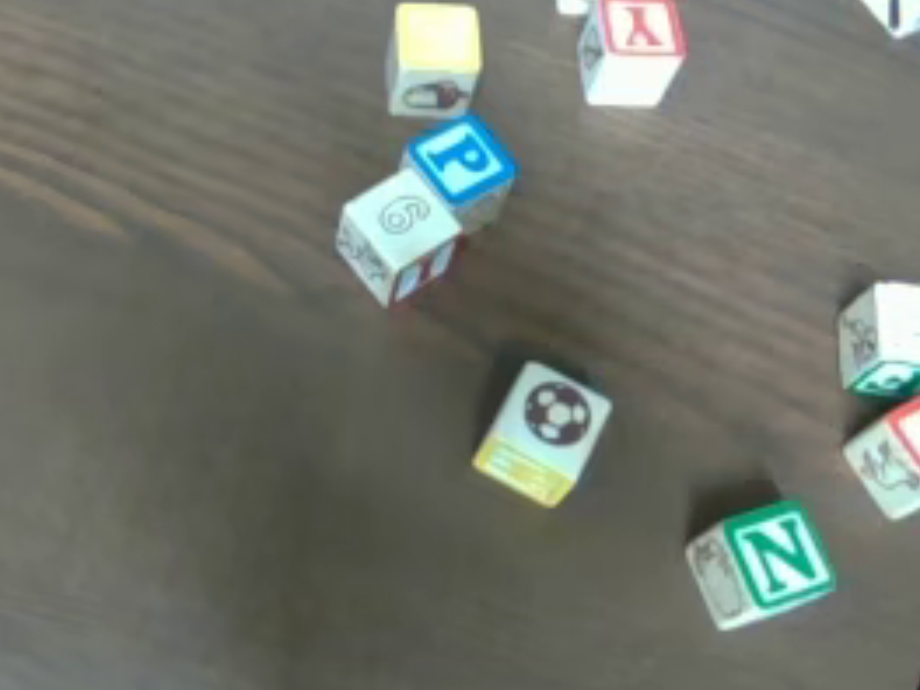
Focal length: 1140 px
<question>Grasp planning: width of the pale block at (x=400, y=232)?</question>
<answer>around 3.7 cm</answer>
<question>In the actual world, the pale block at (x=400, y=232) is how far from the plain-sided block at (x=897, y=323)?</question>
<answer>around 17.1 cm</answer>
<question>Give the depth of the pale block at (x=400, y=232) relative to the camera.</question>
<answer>around 38.1 cm</answer>
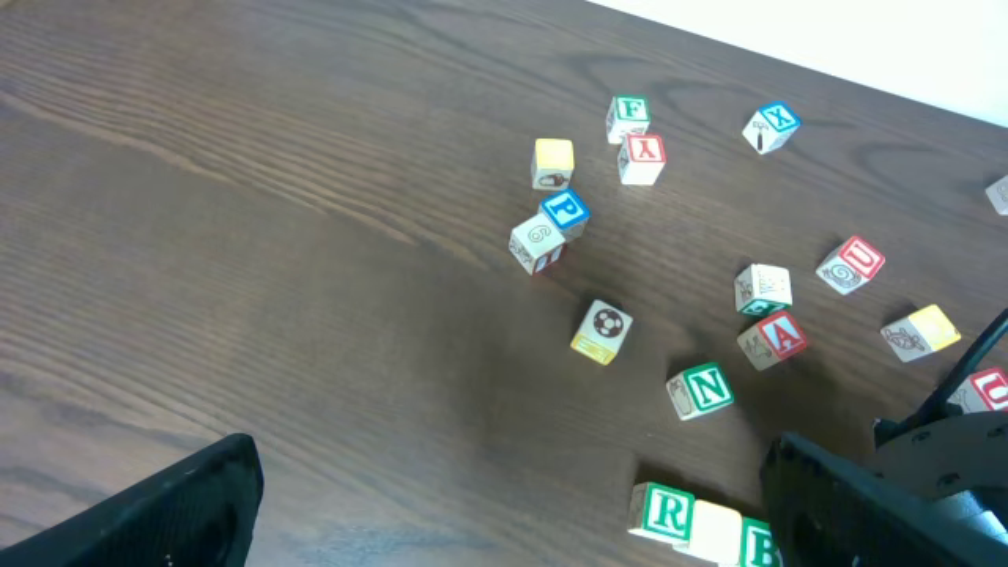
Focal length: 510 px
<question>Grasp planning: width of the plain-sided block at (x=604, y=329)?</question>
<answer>around 2.9 cm</answer>
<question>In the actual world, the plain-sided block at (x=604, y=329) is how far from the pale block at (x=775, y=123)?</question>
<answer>around 26.8 cm</answer>
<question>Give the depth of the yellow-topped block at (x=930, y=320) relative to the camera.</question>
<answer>around 38.0 cm</answer>
